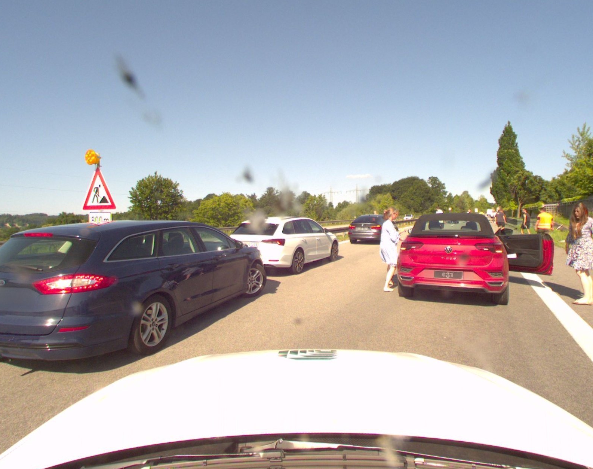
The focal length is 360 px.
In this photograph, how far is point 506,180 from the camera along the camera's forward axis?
179ft

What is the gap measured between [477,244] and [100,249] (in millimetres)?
5221

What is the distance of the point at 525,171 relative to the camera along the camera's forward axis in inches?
1811

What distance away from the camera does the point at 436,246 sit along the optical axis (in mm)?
5929

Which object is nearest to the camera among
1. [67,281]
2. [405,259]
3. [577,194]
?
[67,281]

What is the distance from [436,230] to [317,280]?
3.22m

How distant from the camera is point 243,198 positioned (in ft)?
159

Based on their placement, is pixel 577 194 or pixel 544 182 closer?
pixel 577 194

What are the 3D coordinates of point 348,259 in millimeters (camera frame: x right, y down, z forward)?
(1715, 807, 11995)

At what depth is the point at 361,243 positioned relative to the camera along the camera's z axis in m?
18.6

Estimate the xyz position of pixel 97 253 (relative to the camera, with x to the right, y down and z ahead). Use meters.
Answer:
(-1.98, 0.18, 3.67)

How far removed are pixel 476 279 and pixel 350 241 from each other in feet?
41.5

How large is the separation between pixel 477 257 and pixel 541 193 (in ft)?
160

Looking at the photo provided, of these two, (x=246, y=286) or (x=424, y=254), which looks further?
(x=246, y=286)

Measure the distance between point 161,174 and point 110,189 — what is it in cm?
3274

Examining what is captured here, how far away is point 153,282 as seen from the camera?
4.16 metres

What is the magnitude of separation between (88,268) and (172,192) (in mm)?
38252

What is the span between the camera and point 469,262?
18.8ft

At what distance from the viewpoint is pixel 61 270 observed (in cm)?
349

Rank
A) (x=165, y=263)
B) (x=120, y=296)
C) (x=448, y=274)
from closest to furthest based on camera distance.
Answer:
(x=120, y=296), (x=165, y=263), (x=448, y=274)

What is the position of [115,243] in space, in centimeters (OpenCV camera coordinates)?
(-196, 9, 399)

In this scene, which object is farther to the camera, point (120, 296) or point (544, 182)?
point (544, 182)

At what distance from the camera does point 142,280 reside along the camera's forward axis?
400cm
